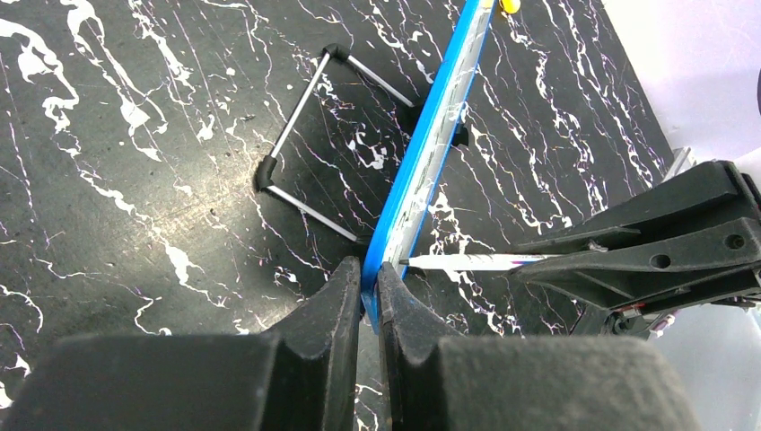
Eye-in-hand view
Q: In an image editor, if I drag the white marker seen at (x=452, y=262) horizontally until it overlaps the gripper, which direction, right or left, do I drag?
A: left
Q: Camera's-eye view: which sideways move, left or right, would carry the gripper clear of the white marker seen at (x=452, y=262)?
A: left
